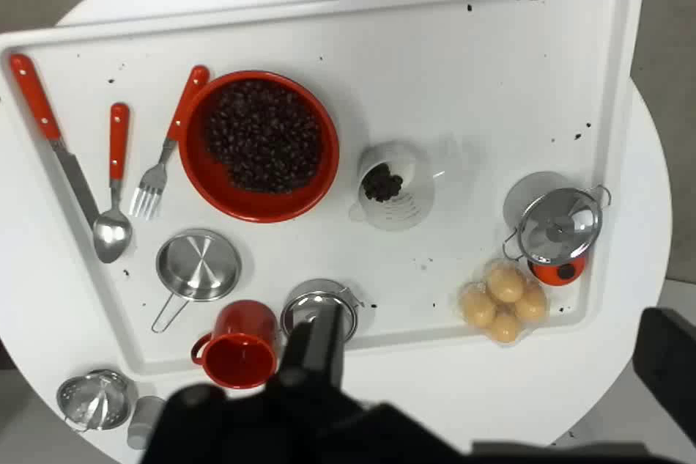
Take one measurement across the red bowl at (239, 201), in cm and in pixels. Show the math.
Real size ≈ 15.6 cm
Edges: (208, 85), (309, 209)
Size in the image = √((309 - 208)² + (209 - 85)²) = 160 px
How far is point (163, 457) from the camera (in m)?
0.09
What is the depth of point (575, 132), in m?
0.61
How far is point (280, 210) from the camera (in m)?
0.59
